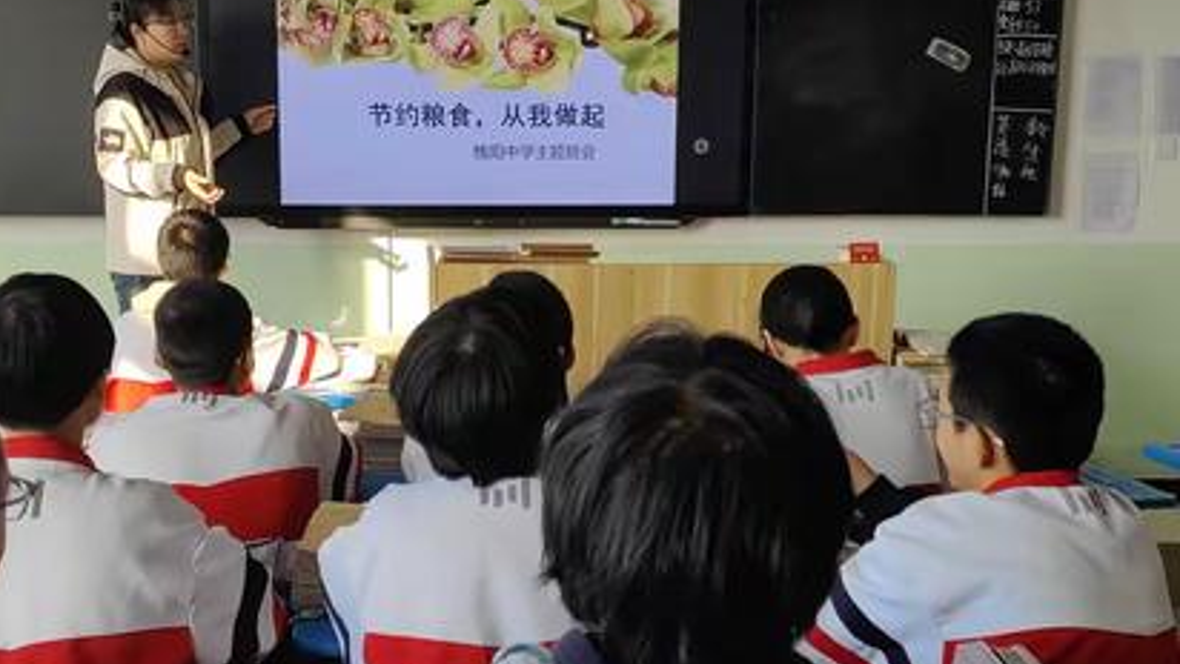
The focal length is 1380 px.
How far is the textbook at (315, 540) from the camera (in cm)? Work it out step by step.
Endpoints: (347, 502), (301, 613)
True size: about 18.9 cm
Apparent size = sqrt((347 - 301)^2 + (613 - 502)^2) = 120 px
Depth = focal length * true size / apparent size = 1380 * 18.9 / 120 = 217.3 cm
